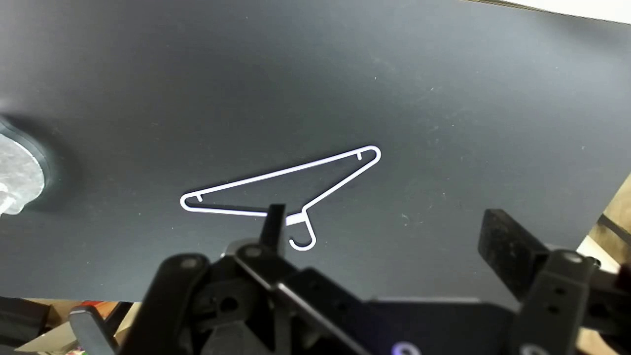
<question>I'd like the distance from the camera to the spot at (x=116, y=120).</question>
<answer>0.591 meters</answer>
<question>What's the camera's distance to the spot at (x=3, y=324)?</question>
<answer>1.794 meters</answer>
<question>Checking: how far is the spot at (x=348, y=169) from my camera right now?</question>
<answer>0.670 meters</answer>
